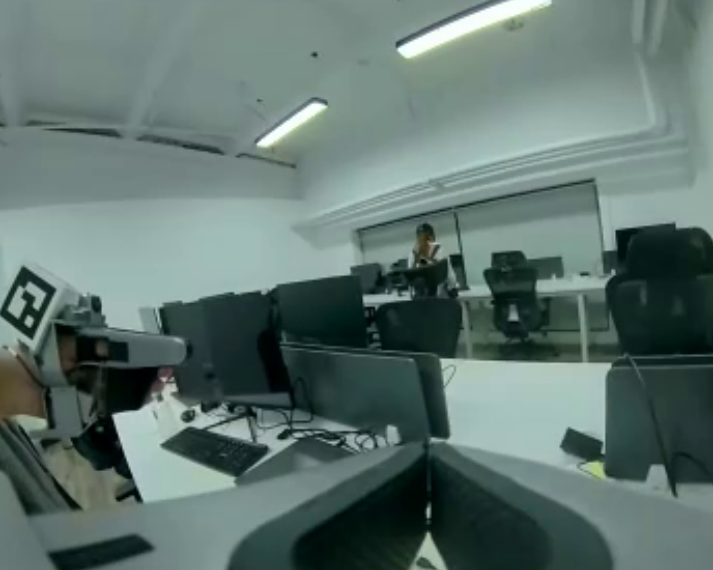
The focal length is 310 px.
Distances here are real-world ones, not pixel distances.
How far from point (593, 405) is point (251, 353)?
1.04 metres

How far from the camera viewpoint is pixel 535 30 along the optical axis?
2.25m

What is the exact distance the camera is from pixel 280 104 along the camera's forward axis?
12.521ft

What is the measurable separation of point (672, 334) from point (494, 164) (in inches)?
97.15

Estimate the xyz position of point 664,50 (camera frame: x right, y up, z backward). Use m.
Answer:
(2.775, 2.337, -1.665)

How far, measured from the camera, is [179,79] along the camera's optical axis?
9.792 feet

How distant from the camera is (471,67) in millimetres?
3049

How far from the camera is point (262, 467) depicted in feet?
2.58

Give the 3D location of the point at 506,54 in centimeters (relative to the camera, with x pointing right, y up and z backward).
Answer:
(152.6, 257.0, -272.8)

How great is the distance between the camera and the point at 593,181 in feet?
8.76

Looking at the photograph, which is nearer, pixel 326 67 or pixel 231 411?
pixel 231 411

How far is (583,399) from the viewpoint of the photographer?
2.414 ft

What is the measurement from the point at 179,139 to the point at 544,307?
209.21 inches

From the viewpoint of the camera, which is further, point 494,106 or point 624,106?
point 494,106

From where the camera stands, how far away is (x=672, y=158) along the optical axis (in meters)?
1.96

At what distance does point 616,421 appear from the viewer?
404mm

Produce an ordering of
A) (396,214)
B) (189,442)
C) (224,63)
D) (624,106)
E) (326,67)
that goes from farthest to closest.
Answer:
(396,214) > (326,67) > (224,63) > (624,106) > (189,442)

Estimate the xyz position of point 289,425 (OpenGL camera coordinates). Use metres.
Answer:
(-0.245, -0.484, -1.046)

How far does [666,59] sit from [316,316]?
12.530ft

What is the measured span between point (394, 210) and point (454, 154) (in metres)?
1.27

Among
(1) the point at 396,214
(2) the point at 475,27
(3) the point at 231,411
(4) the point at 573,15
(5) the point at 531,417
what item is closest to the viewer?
(5) the point at 531,417

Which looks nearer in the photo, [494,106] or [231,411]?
[231,411]

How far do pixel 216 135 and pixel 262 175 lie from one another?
0.98 m
